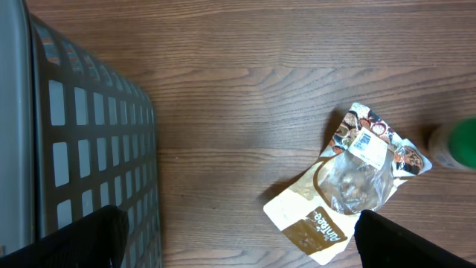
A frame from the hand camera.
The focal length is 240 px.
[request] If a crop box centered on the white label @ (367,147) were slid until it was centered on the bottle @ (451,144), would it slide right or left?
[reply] right
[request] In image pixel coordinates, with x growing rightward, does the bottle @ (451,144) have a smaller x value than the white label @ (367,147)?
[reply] no
